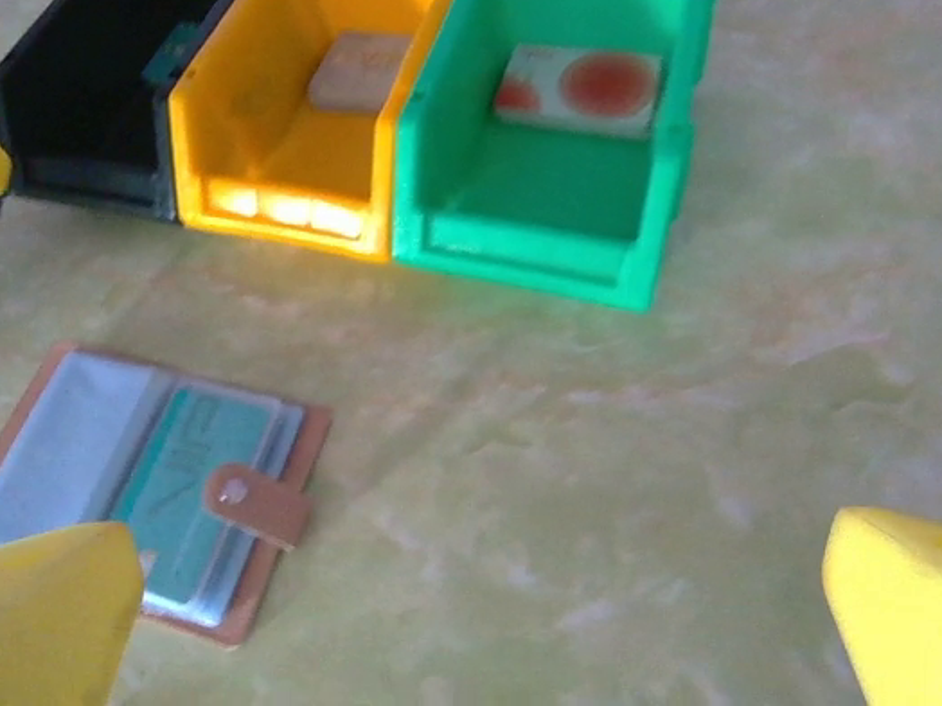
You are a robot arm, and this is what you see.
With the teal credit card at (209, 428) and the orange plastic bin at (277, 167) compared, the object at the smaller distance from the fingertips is the teal credit card.
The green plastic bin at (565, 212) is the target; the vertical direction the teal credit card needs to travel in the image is up.
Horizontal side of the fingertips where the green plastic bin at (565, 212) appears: right
